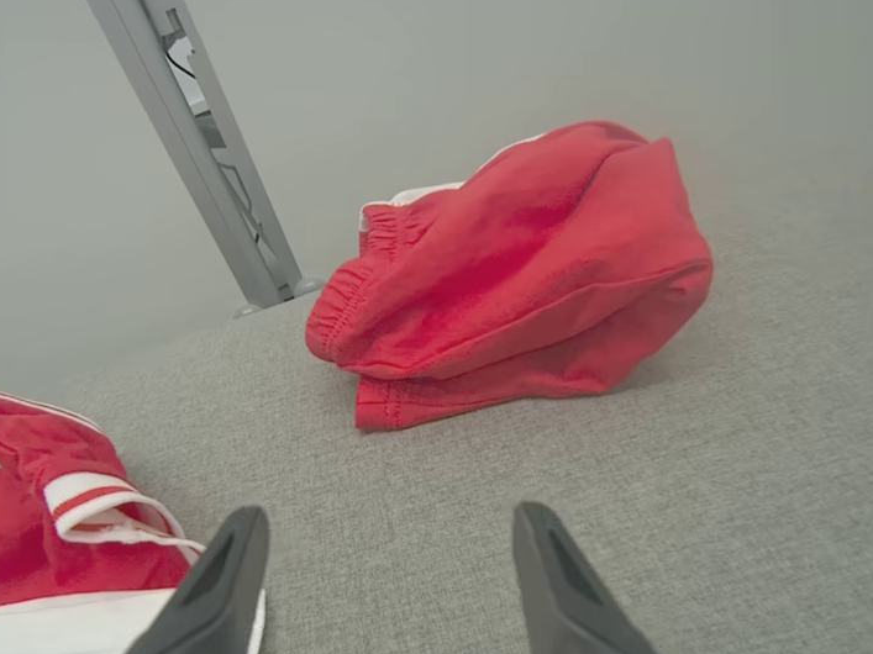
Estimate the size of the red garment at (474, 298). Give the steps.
Physical size ≈ 13.2 cm
Opposite edges: (318, 356), (693, 219)
Size in pixels = √((693 - 318)² + (356 - 219)²) = 399 px
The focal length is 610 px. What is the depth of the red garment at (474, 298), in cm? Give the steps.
Distance from the camera = focal length · physical size / size in pixels = 610 · 13.2 / 399 = 20.2 cm
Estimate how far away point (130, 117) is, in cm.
53.0
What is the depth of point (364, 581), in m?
0.19
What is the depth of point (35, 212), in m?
0.57
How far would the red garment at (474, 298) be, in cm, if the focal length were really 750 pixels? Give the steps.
Distance from the camera = focal length · physical size / size in pixels = 750 · 13.2 / 399 = 24.8 cm
